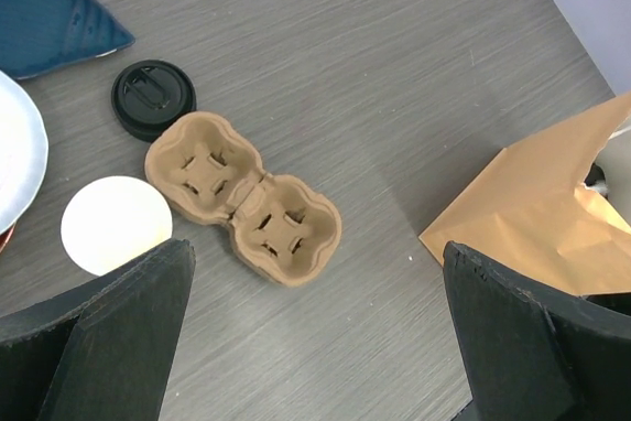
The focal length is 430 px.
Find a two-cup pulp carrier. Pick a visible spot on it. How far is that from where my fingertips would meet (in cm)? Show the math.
Where the fingertips would meet: pixel (317, 248), depth: about 14.9 cm
Two-cup pulp carrier: pixel (243, 198), depth: about 44.8 cm
Forward = object depth - fingertip depth = 44.8 - 14.9 = 29.9 cm
Right of the fingertips: about -8.3 cm
Down from the fingertips: about -1.4 cm
Distance = sqrt(forward^2 + right^2 + down^2) = sqrt(29.9^2 + (-8.3)^2 + (-1.4)^2) = 31.1 cm
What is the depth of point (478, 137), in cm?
64.4
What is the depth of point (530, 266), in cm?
43.5
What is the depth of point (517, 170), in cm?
49.6
